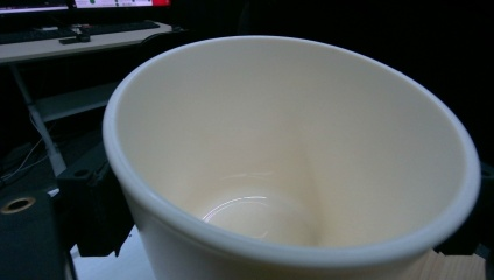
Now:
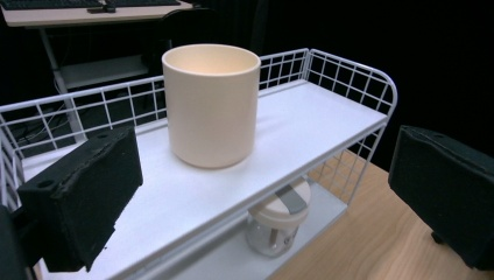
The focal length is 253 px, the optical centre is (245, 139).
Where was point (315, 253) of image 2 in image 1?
out of view
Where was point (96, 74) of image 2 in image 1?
[75, 104]
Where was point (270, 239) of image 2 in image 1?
out of view
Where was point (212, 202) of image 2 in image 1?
out of view
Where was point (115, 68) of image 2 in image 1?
[96, 96]
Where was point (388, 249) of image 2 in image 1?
out of view
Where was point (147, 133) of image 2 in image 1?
hidden
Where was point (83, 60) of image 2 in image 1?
[60, 90]
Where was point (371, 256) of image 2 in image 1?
out of view
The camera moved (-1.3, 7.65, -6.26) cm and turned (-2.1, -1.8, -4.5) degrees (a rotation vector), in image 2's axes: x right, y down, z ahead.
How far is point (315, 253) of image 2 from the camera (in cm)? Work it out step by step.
Match in image 1: out of view, so can't triangulate
Depth by eye ≈ 38.7 cm
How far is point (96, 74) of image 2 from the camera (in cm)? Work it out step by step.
Match in image 1: (75, 104)
Lens distortion: small
With the camera's turn undone = (75, 104) rotated by (2.1, 1.8, 4.5) degrees = (89, 83)
Parallax in y = 83 - 74 = 9 px, too small to triangulate
Depth by eye ≈ 170.8 cm
